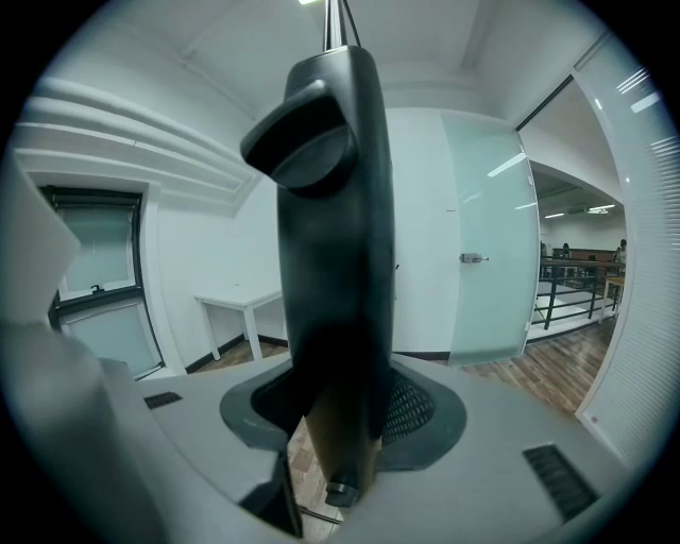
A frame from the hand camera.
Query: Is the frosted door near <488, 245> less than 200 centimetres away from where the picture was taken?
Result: Yes.
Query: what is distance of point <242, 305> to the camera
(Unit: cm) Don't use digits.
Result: One hundred seven centimetres.
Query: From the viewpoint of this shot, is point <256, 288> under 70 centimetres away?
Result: No.
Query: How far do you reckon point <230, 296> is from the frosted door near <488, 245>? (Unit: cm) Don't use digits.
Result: Two hundred twenty-eight centimetres.
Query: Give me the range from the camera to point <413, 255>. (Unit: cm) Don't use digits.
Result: One hundred twenty-nine centimetres.
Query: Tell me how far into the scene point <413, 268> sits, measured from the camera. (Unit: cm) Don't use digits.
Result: One hundred thirty centimetres.
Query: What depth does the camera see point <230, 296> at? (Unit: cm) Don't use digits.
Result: One hundred twenty-five centimetres.
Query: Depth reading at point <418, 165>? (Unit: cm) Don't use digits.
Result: One hundred seventeen centimetres.
